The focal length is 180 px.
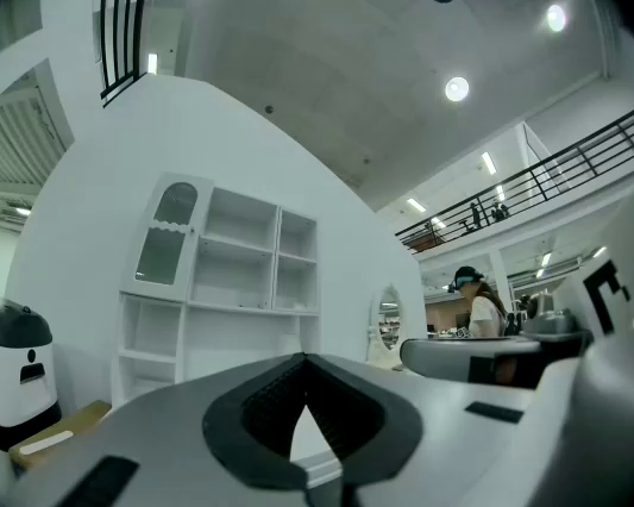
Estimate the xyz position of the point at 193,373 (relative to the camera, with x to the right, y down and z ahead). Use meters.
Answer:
(-0.656, 0.639, 0.719)

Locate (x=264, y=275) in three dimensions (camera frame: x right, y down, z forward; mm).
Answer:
(-304, 127, 1009)

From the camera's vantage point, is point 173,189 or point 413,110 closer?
point 173,189

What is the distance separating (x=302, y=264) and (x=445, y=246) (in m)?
4.07

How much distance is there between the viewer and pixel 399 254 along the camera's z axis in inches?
88.26

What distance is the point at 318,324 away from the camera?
0.98m

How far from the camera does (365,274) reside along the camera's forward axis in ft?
5.60

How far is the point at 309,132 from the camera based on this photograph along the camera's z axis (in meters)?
4.27

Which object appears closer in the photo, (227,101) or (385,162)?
(227,101)

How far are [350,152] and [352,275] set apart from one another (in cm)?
449.7

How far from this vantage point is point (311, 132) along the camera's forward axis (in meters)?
4.27

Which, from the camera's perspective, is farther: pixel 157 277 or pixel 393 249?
pixel 393 249

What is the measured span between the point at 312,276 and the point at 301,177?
1.05 metres

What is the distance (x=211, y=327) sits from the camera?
858 millimetres

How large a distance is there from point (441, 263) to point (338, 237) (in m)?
3.56

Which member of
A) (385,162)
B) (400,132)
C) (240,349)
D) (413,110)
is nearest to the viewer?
(240,349)

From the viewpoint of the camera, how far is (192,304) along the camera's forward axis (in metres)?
0.66

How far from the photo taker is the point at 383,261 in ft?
6.44

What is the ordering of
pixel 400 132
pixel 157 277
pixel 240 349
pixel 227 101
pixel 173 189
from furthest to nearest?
pixel 400 132 > pixel 227 101 > pixel 240 349 > pixel 173 189 > pixel 157 277

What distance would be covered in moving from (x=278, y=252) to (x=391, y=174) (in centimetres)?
535.8

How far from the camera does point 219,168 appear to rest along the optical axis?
119.7cm

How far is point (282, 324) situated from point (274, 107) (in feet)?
15.86

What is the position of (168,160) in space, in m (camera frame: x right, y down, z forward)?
(-1.052, -0.692, 0.976)
